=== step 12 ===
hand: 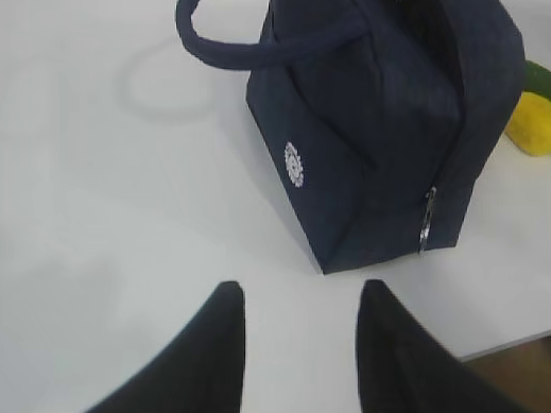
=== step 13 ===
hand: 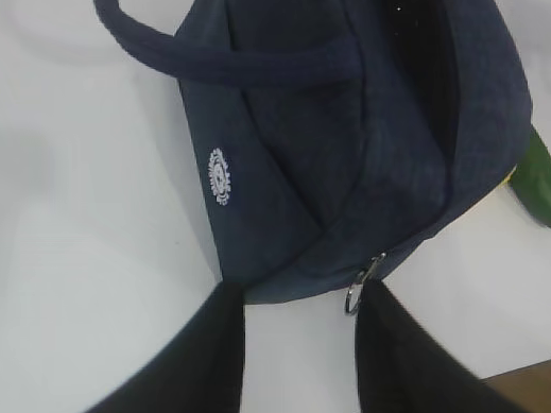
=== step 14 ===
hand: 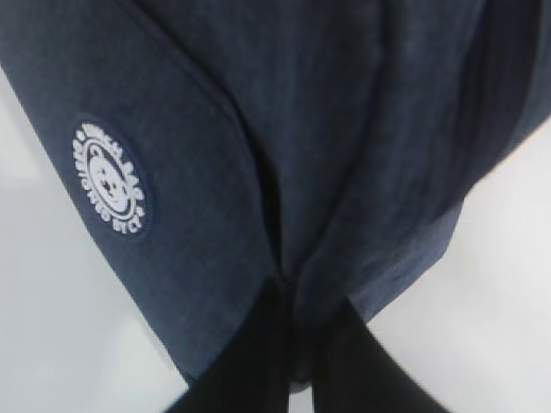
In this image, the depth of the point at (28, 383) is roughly 21.5 cm.
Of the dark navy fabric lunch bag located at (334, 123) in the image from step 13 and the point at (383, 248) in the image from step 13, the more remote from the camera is the point at (383, 248) in the image from step 13.
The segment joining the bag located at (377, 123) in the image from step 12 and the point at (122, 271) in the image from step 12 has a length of 22.0 cm.
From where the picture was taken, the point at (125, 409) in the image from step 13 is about 7.3 cm away.
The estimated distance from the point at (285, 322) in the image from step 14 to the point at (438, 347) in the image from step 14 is 15.4 cm.
